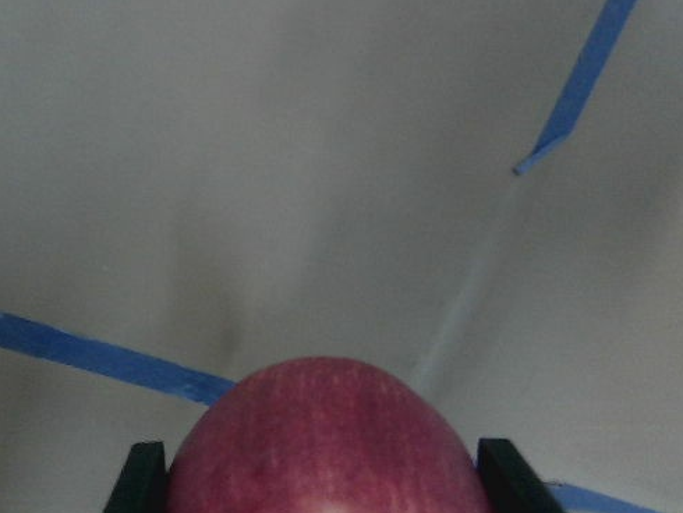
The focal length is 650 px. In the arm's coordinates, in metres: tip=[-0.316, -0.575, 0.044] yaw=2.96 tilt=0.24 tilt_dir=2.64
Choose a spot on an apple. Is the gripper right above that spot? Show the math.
Apple: pixel (318, 464)
Spot straight below the gripper: (275, 390)
Offset right in the image ≈ -0.010 m, after correcting for the viewing angle (in raw pixels, the point is right of the landing spot)
Offset up in the image ≈ 0.022 m, after correcting for the viewing angle (in raw pixels, the point is below the landing spot)
Image right, in the arm's axes = (cos(yaw), sin(yaw)) = (cos(2.96), sin(2.96)) = (-0.984, 0.181)
Image up, in the arm's axes = (-sin(yaw), cos(yaw)) = (-0.181, -0.984)
Move = offset right × image right + offset up × image up = -0.010 × (-0.984, 0.181) + 0.022 × (-0.181, -0.984) = (0.006, -0.023) m
New position = tip + move = (-0.316, -0.575) + (0.006, -0.023) = (-0.310, -0.598) m
Distance to move = √(0.006² + (-0.023)²) = 0.024 m
Lined up (within 0.02 m)? 0.024 ≥ 0.02, so no
